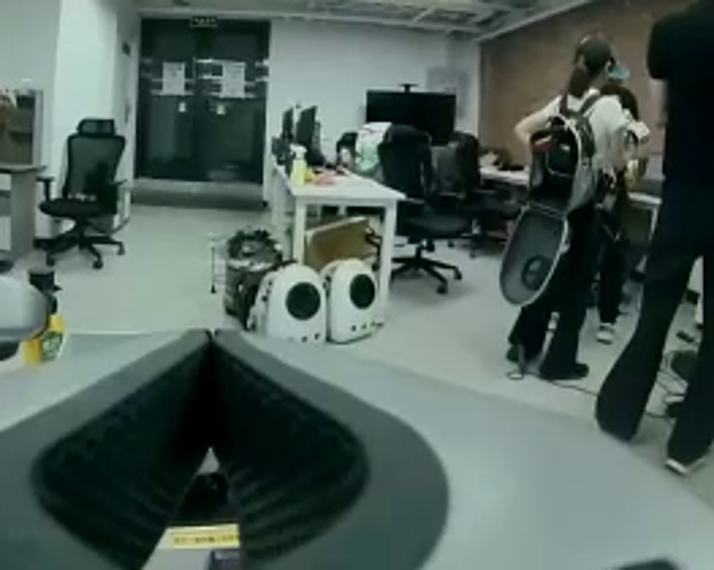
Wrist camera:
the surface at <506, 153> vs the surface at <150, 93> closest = the surface at <150, 93>
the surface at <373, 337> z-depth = 233 cm
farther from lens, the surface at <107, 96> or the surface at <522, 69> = the surface at <522, 69>
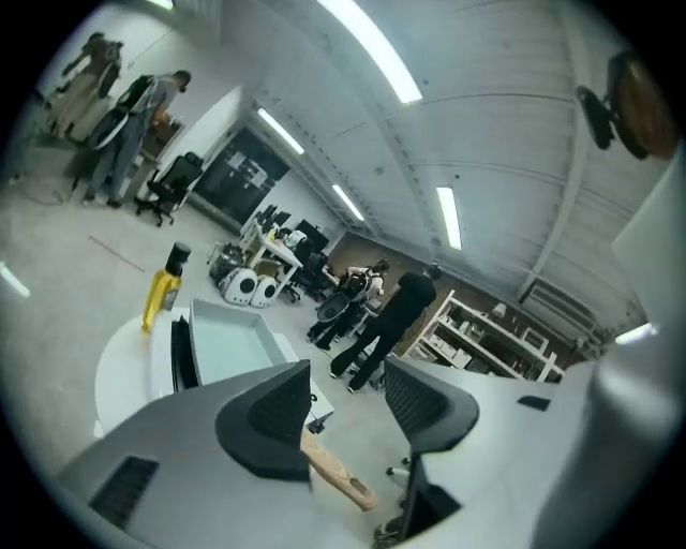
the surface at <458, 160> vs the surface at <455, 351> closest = the surface at <458, 160>
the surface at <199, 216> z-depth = 279 cm
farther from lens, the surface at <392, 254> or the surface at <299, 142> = the surface at <392, 254>
